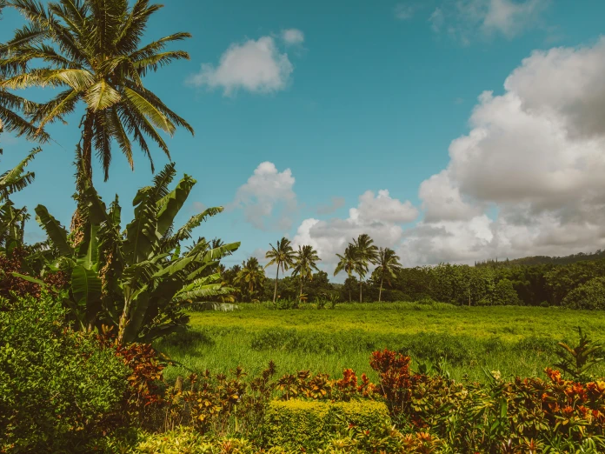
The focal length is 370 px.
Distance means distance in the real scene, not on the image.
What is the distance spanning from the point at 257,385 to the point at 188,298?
423 centimetres

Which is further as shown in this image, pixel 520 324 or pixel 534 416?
pixel 520 324

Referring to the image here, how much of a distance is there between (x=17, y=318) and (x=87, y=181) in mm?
5625

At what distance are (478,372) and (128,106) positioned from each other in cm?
1313

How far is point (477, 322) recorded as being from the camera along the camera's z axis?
25156 mm

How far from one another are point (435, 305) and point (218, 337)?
33365mm

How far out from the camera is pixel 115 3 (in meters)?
10.9

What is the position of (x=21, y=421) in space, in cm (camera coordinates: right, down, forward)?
(-233, 161, 304)

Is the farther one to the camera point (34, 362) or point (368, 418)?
point (368, 418)

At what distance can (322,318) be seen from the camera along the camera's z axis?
2770cm

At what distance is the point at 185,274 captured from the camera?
8.57m

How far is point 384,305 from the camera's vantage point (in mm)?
42923

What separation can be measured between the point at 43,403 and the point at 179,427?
172 cm

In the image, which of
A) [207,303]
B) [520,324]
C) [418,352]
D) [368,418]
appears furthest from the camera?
[520,324]

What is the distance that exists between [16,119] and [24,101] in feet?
2.58

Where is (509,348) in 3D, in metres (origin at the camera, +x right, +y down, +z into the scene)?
(7.16, 4.19, 12.65)

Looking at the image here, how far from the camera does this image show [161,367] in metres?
5.01

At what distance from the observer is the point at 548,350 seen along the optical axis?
1214cm

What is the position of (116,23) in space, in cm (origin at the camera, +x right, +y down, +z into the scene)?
(-564, -619, 1115)

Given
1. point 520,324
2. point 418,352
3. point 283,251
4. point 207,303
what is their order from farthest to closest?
point 283,251
point 520,324
point 418,352
point 207,303

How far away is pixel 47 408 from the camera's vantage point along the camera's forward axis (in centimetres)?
318

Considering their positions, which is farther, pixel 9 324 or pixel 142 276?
pixel 142 276

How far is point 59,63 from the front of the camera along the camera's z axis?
11612 mm
